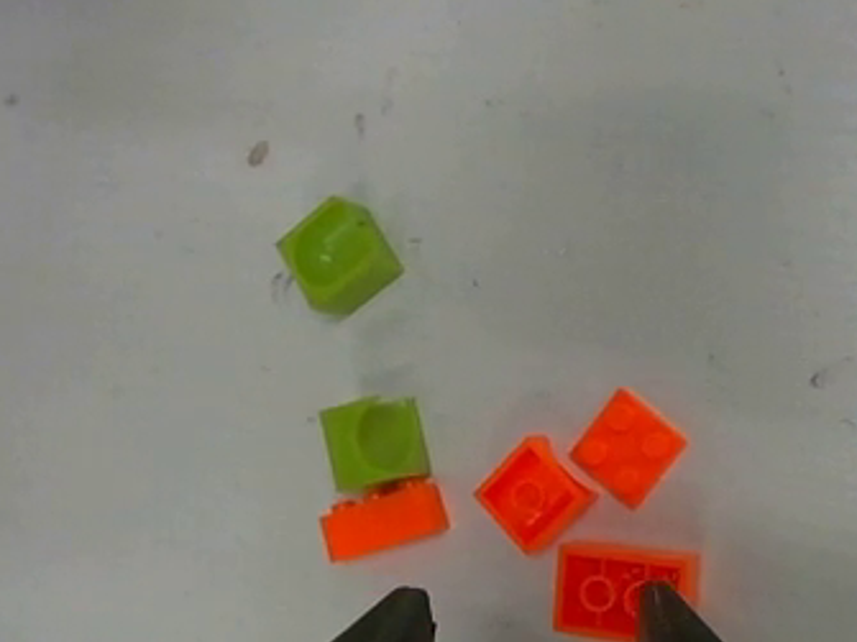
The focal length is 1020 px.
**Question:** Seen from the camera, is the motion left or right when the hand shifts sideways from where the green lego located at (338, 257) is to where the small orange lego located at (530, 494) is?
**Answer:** right

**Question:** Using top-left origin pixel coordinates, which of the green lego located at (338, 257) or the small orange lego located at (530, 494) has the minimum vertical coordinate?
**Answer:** the green lego

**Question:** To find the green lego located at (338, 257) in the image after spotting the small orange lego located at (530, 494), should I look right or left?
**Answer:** left

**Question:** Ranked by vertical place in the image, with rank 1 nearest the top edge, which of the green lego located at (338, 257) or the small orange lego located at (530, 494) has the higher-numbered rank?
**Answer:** the small orange lego

